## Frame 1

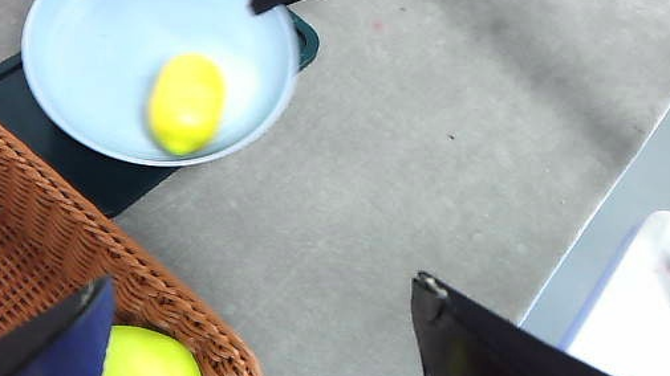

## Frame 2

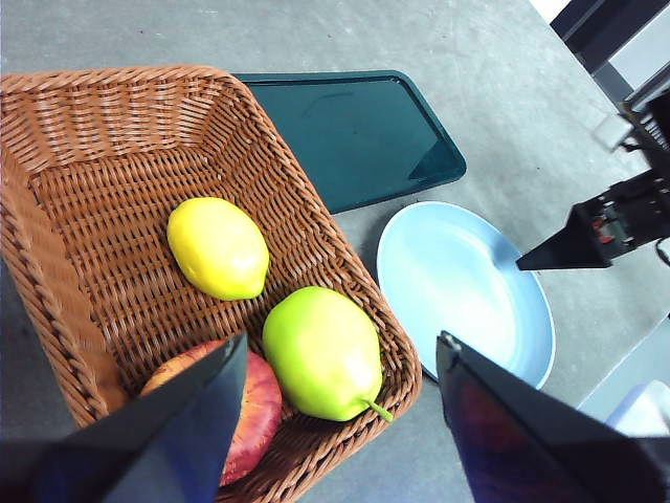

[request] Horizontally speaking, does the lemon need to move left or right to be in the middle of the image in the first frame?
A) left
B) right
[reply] B
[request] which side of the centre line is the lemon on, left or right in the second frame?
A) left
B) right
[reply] A
